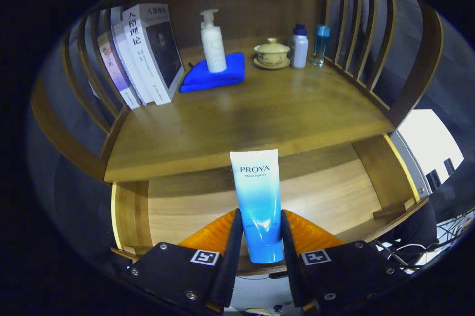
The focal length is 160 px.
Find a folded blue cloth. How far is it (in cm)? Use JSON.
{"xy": [213, 76], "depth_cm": 29.5}
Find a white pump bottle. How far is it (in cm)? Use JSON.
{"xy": [212, 43], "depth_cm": 25.2}
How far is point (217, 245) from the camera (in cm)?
7.9
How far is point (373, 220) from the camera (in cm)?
22.5
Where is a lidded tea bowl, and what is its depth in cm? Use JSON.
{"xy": [272, 53], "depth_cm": 29.1}
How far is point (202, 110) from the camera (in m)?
0.262
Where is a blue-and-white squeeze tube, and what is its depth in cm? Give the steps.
Location: (257, 196)
Edges: (239, 208), (281, 206)
Apparent span = √((281 - 239)² + (208 - 206)²) = 42 px
Actual span ≈ 3.5 cm
Distance = focal length · actual span / apparent span = 160 · 3.5 / 42 = 13.3 cm
